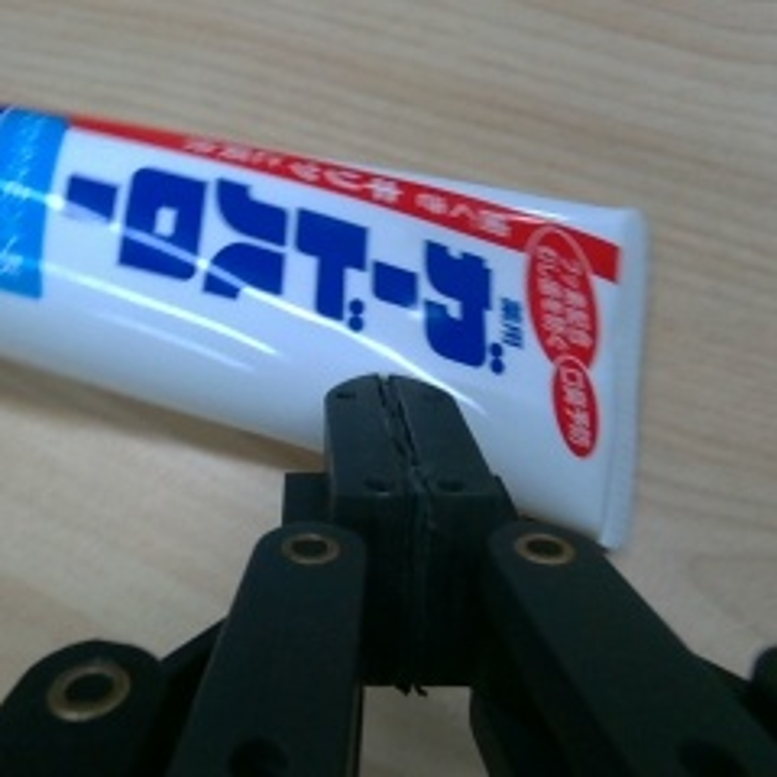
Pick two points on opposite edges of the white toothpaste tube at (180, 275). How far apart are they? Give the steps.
True size ~ 4.7 cm
Endpoints: (142, 399), (223, 143)
Size in pixels = sqrt((223 - 142)**2 + (399 - 143)**2) = 269 px
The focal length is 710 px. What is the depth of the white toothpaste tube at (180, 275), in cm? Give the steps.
Distance = focal length * true size / size in pixels = 710 * 4.7 / 269 = 12.4 cm
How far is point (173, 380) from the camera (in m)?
0.12
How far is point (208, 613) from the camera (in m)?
0.12
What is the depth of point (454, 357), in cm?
9.6
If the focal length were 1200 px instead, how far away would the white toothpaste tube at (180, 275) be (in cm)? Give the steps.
Distance = focal length * true size / size in pixels = 1200 * 4.7 / 269 = 21.0 cm
